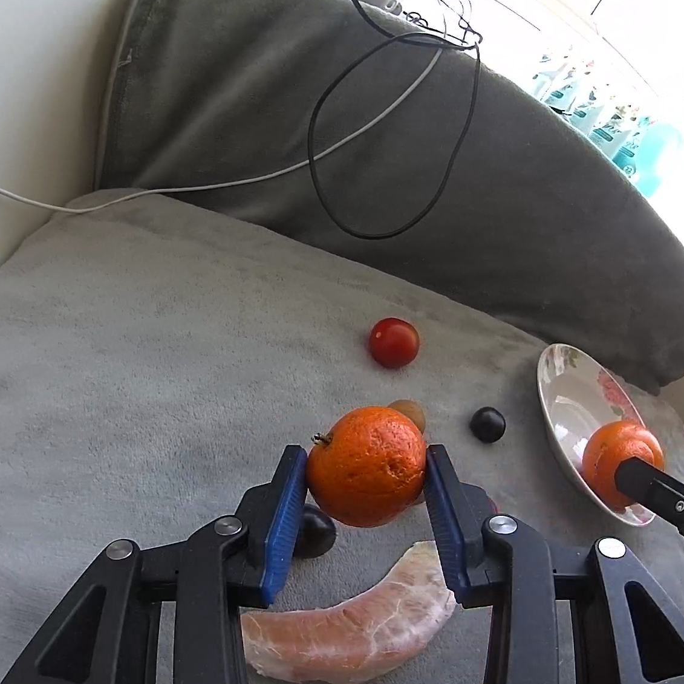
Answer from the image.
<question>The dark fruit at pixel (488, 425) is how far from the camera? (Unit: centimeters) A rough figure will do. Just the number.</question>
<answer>22</answer>
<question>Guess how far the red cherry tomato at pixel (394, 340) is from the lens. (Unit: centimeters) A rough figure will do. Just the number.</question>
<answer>23</answer>
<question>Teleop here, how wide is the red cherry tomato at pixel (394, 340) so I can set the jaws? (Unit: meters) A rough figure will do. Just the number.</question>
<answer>0.03</answer>
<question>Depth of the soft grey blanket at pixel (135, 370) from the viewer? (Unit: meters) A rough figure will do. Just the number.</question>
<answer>0.16</answer>
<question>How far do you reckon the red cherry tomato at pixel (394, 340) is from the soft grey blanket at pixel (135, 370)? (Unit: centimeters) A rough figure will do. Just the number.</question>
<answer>15</answer>
